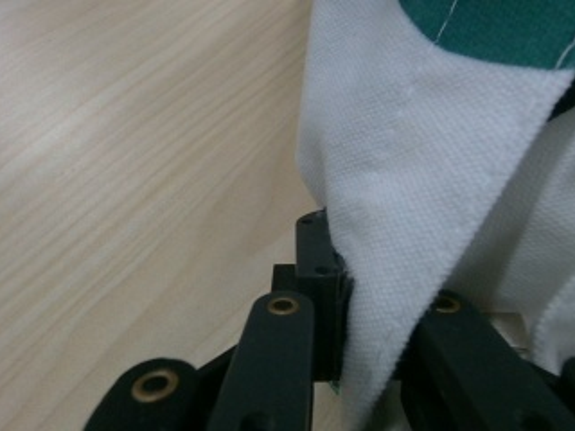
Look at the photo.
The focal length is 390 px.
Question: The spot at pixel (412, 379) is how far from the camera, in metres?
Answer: 0.075 m.

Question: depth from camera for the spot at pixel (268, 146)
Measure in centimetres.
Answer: I'd say 17.6 cm.

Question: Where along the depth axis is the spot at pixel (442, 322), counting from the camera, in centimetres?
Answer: Roughly 6.8 cm from the viewpoint.

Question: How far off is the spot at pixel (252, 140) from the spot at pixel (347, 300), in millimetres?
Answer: I'd say 112 mm.

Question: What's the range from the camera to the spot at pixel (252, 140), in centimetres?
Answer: That's 17.9 cm.

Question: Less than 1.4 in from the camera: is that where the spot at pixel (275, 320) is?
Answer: no

